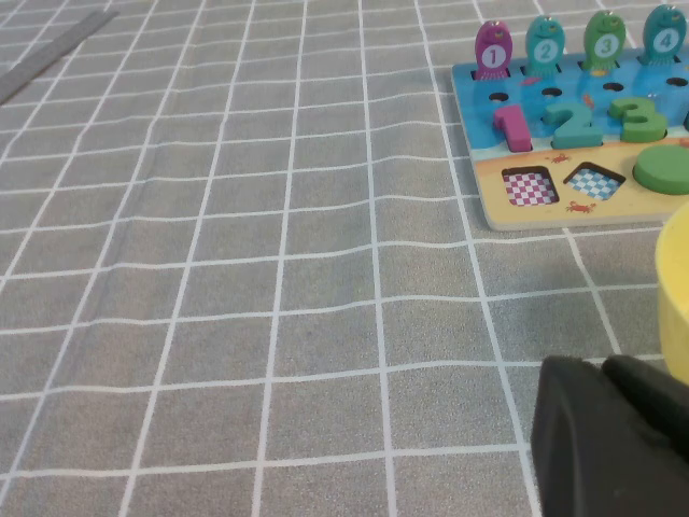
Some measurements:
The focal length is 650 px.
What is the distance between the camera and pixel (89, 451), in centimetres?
Approx. 25.5 cm.
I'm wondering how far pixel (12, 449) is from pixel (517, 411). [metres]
Approx. 0.198 m.
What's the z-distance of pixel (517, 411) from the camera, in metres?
Approx. 0.252 m.
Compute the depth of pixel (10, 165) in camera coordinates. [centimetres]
Approx. 42.5 cm.
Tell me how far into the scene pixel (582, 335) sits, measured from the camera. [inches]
Approx. 10.9 in.
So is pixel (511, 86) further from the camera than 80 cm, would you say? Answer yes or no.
No.
